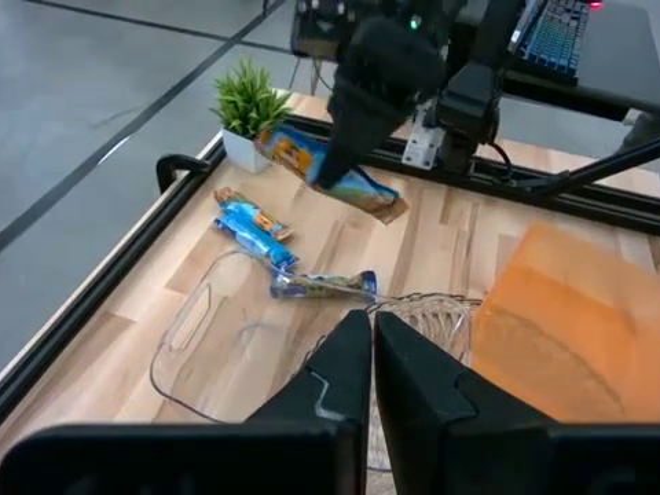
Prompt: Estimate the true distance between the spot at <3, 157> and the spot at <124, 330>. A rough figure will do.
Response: 201 cm

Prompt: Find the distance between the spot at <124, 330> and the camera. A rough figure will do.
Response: 50 cm

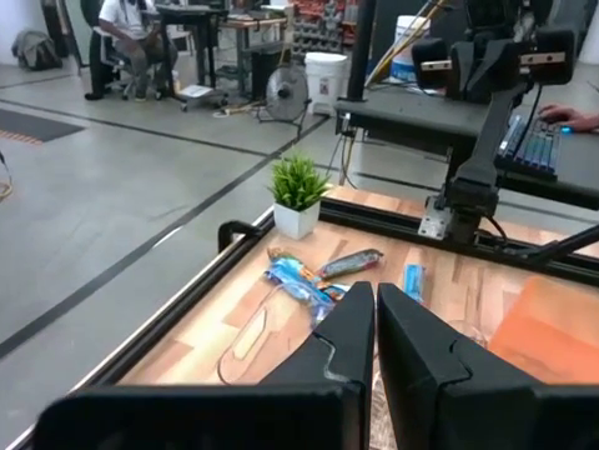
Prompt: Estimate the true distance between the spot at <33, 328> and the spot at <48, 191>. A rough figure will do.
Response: 113 cm

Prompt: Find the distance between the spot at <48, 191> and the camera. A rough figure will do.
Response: 250 cm

